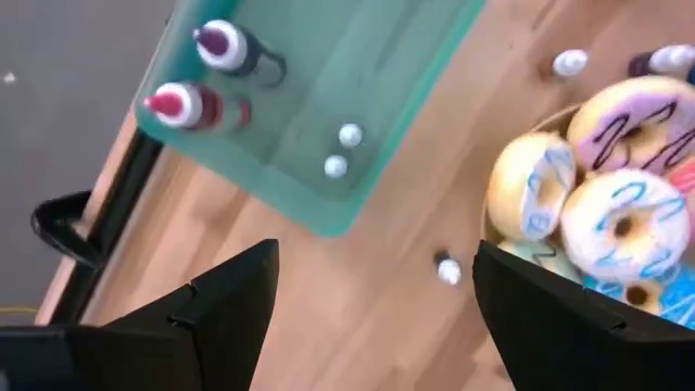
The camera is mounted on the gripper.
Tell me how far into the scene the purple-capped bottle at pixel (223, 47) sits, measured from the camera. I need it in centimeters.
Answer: 21.4 cm.
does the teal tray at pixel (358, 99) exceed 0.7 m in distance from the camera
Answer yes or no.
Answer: No.
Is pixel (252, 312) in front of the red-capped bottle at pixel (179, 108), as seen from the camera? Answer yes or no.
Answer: Yes.
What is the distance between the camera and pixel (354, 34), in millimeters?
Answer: 296 mm.
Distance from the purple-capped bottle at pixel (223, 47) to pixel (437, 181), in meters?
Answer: 0.200 m.
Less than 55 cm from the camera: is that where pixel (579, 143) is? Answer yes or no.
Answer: Yes.
